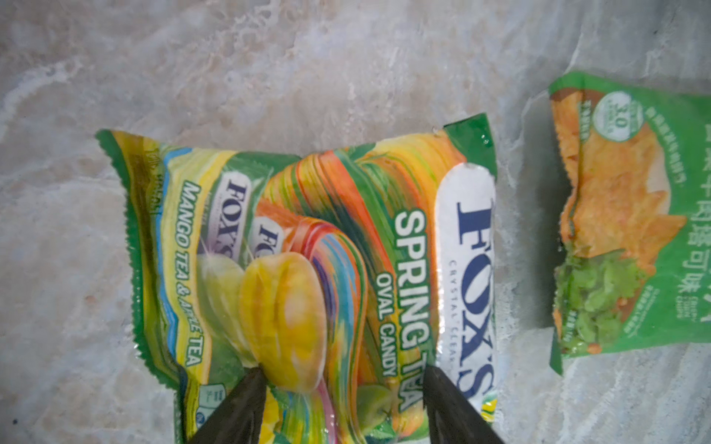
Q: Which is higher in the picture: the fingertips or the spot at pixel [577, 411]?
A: The fingertips
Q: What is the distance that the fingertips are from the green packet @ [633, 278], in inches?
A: Approximately 5.8 inches
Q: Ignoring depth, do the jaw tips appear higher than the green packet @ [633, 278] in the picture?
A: No
